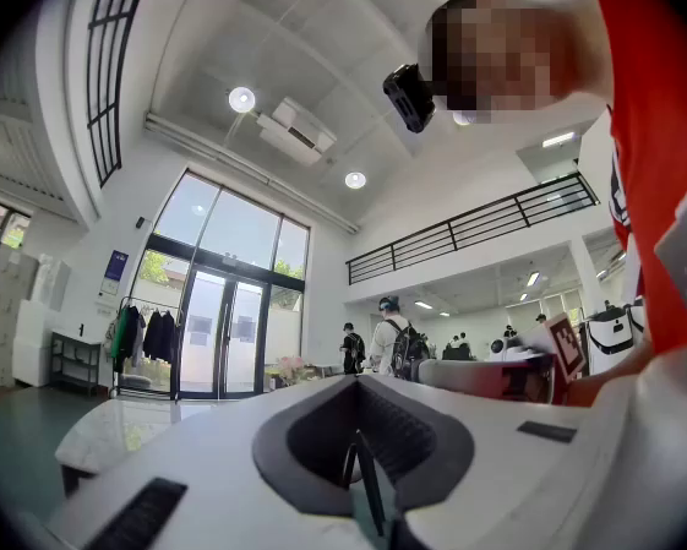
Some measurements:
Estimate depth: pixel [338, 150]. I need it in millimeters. 3941 mm or so.
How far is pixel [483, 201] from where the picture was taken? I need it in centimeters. Looks like 292.0 cm.
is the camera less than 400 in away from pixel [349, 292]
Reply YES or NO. YES.
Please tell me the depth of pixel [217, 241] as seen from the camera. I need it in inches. Maybe 121.5 in.
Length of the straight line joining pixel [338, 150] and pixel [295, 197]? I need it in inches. Estimated: 59.9 in.
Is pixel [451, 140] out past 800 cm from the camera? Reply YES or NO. NO.
